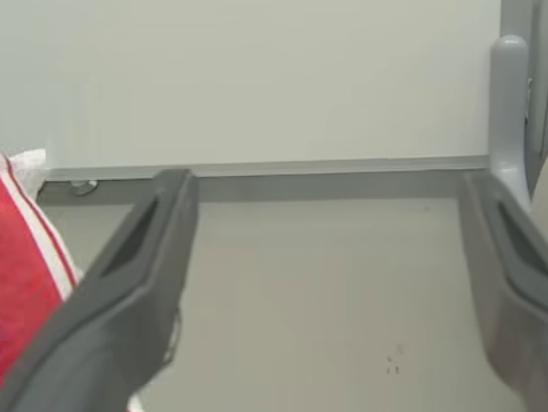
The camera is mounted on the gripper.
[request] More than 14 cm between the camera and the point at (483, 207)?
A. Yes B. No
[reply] B
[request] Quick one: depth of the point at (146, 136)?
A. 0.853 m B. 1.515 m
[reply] A
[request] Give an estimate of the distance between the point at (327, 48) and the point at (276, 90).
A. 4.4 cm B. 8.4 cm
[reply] B
